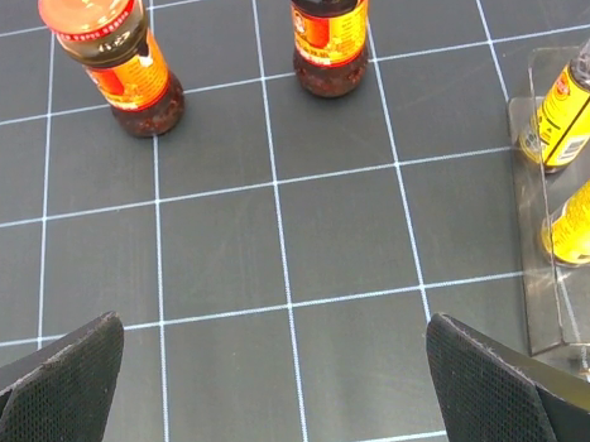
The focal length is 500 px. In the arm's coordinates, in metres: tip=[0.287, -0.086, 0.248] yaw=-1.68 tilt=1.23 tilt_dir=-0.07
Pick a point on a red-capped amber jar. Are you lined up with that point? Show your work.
Red-capped amber jar: at (89, 1)
Where the gripper would land if it went straight down: (311, 400)
Error right in the image ≈ -0.135 m
Error up in the image ≈ 0.246 m
Image right, in the arm's axes = (cos(yaw), sin(yaw)) = (cos(-1.68), sin(-1.68)) = (-0.109, -0.994)
Image up, in the arm's axes = (-sin(yaw), cos(yaw)) = (0.994, -0.109)
Move = error right × image right + error up × image up = -0.135 × (-0.109, -0.994) + 0.246 × (0.994, -0.109) = (0.259, 0.107) m
New position = tip + move = (0.287, -0.086) + (0.259, 0.107) = (0.546, 0.021) m
Distance to move = √(0.259² + 0.107²) = 0.280 m
Lined up (within 0.02 m)? 0.280 ≥ 0.02, so no
